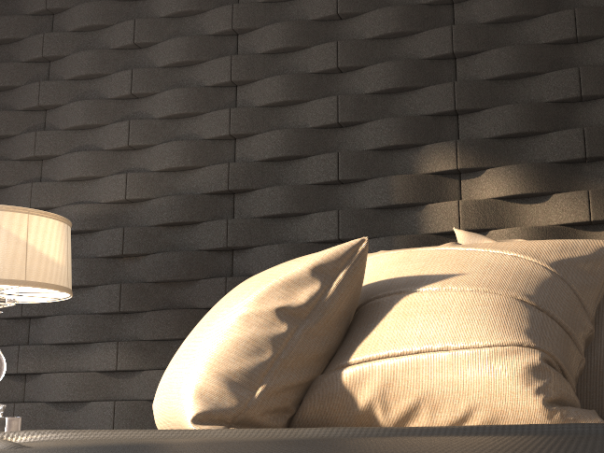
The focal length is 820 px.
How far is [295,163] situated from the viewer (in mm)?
2826

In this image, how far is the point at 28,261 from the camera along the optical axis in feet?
7.88

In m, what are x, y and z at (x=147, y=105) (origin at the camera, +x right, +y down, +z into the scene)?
(-0.57, -0.45, 3.09)

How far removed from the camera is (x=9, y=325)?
3.11m

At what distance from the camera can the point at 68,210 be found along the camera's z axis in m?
3.08

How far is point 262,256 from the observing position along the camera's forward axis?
278 centimetres

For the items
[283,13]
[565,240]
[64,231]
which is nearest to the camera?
[565,240]

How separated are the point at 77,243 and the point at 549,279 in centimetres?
201

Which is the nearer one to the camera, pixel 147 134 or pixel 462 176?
pixel 462 176

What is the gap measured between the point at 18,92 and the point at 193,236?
3.25 feet

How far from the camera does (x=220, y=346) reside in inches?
60.5

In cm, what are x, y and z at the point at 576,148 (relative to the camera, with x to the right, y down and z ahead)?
(84, -24, 245)

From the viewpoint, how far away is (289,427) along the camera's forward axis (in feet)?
5.11

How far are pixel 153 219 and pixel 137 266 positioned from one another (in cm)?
17

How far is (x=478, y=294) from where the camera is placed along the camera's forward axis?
149cm

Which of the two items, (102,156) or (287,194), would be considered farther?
(102,156)

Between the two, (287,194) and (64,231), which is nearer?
(64,231)

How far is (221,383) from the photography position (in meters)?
1.49

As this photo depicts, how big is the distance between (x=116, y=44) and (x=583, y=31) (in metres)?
1.72

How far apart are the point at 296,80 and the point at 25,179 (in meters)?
1.13

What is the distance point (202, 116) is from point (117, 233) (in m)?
0.51

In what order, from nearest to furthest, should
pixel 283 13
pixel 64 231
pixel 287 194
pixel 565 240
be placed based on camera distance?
pixel 565 240 → pixel 64 231 → pixel 287 194 → pixel 283 13

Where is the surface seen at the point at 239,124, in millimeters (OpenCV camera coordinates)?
(-215, -356, 2898)
